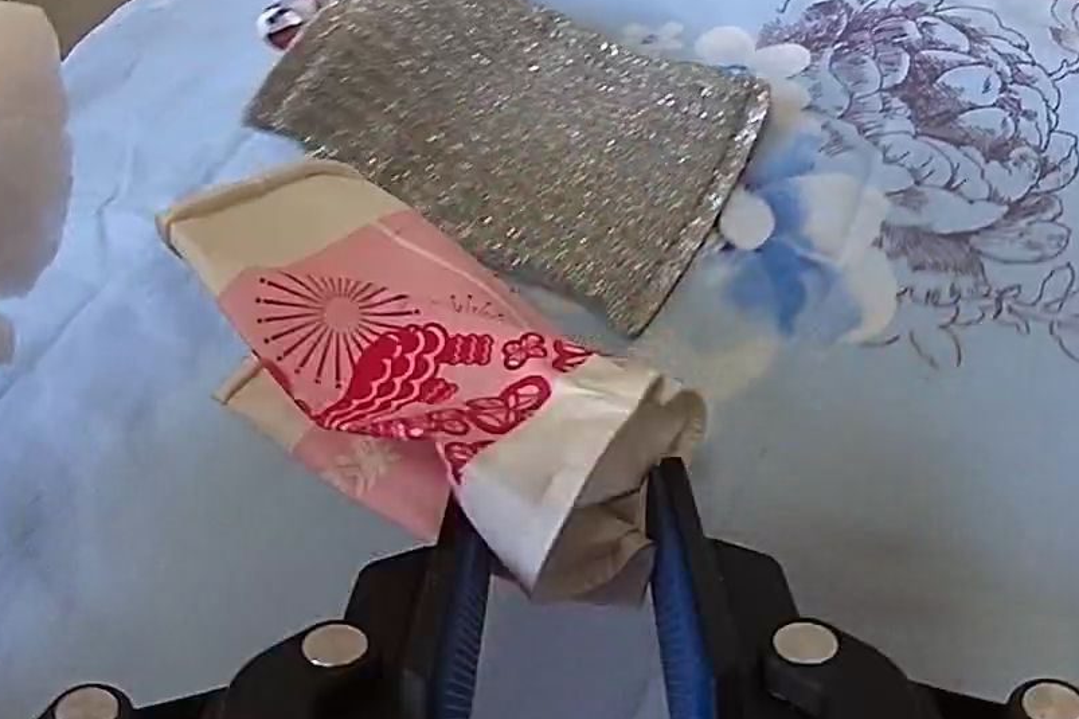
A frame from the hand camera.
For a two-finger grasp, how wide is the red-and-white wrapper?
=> 4.2 cm.
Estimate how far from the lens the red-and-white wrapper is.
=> 11.3 cm.
